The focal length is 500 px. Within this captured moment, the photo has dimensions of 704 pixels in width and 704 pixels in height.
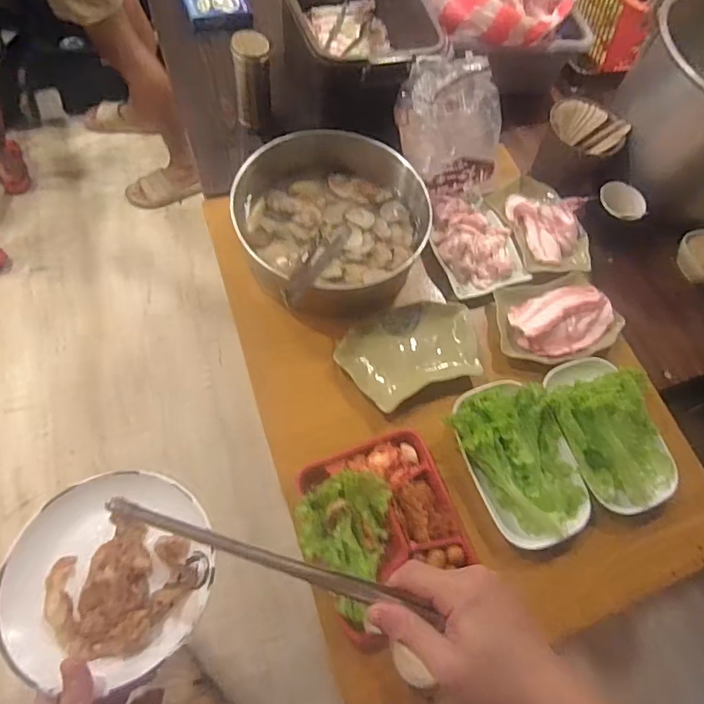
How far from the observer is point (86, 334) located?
1.540m

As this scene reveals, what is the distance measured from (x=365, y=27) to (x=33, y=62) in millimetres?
1506

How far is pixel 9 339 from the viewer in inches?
60.14

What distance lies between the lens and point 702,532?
2.325ft

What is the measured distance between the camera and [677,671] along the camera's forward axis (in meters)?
1.305

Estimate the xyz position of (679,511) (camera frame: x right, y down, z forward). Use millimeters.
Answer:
(471, 229, 717)

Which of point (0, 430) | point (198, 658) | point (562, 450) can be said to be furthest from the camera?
point (0, 430)

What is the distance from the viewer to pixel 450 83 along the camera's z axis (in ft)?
2.447

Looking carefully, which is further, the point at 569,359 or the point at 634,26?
the point at 634,26

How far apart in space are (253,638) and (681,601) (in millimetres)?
1138

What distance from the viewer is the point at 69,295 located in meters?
1.577

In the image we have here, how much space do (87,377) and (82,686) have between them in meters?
1.249

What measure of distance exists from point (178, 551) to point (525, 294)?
651 mm

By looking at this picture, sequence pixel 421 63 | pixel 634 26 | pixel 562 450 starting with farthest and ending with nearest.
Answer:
pixel 634 26 → pixel 421 63 → pixel 562 450

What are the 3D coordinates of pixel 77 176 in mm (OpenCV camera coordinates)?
(-964, -620, 1793)

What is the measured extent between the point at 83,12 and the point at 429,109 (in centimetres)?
104.4

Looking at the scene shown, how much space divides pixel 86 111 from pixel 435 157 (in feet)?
5.209

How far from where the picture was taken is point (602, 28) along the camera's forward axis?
1.044m

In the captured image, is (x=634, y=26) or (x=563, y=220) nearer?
(x=563, y=220)

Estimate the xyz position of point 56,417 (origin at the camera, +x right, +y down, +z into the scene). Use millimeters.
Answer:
(-823, 181, 1448)

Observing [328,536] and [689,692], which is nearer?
[328,536]

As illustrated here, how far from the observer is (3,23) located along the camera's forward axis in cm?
170.6

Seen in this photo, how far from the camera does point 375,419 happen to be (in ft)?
2.455
